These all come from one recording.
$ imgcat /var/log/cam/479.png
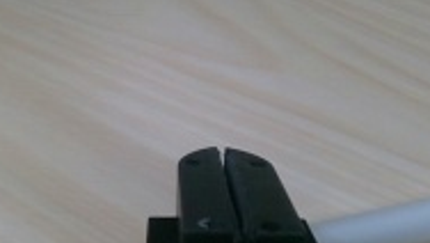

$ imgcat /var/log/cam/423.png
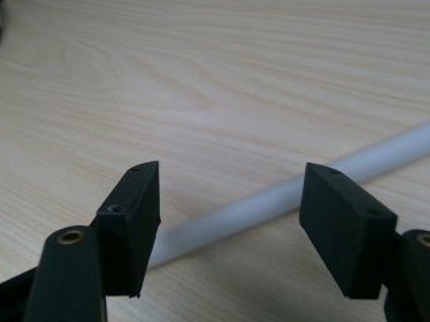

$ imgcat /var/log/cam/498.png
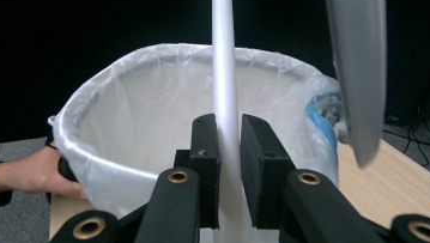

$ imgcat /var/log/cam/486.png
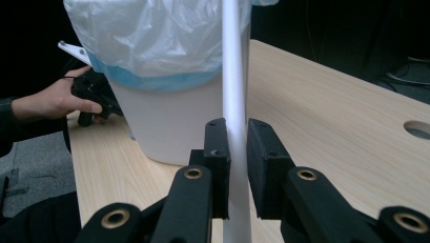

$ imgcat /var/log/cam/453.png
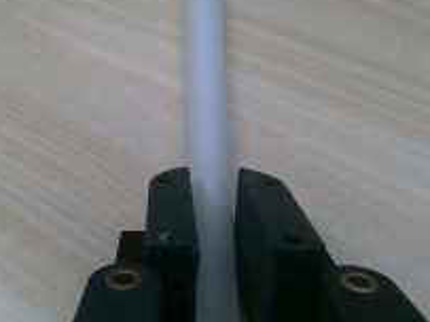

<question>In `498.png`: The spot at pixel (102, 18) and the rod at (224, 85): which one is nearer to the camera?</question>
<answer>the rod at (224, 85)</answer>
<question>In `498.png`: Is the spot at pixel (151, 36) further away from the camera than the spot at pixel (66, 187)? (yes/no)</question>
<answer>yes</answer>
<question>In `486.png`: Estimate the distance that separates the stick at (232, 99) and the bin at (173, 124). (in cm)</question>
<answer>19.9 cm</answer>
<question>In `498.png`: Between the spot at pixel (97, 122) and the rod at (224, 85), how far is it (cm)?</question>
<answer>15.8 cm</answer>
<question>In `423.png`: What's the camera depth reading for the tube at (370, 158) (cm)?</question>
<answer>12.5 cm</answer>
